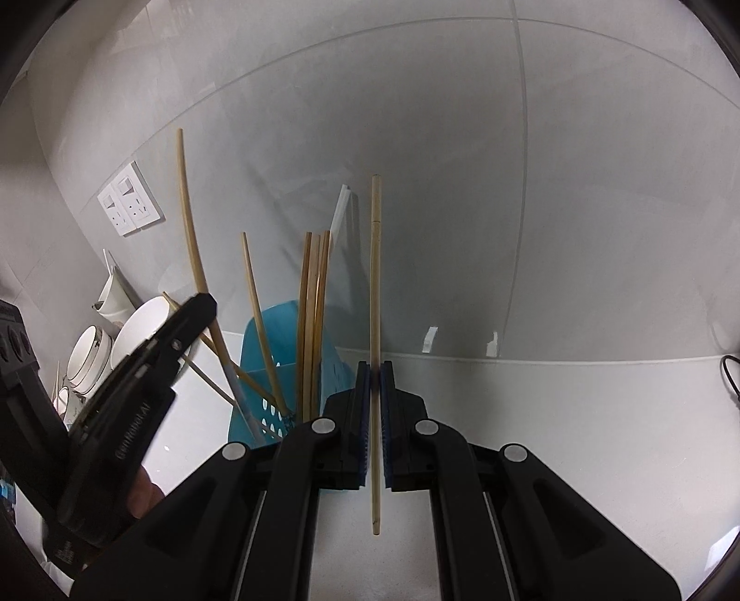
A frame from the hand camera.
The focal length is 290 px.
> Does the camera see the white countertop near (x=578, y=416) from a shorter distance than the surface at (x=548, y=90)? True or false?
False
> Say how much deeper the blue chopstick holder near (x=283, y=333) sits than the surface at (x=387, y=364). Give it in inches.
6.6
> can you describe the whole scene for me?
a black gripper is holding a thin wooden chopstick upright over a white counter, with a blue holder full of more chopsticks behind it. another black gripper is on the left, and some white bowls sit further back. the wall behind is grey tile with white power sockets on it.
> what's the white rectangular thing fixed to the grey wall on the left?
it's a pair of power sockets with switches.
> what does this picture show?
a black robot gripper holding a wooden chopstick in front of a blue container of chopsticks on a white counter.
